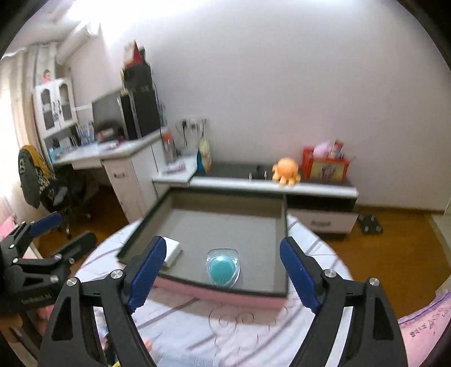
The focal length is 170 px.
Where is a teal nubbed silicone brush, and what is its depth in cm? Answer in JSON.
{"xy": [223, 267], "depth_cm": 25.2}
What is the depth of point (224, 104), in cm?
115.0
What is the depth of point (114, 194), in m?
1.913
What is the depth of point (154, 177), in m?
1.218
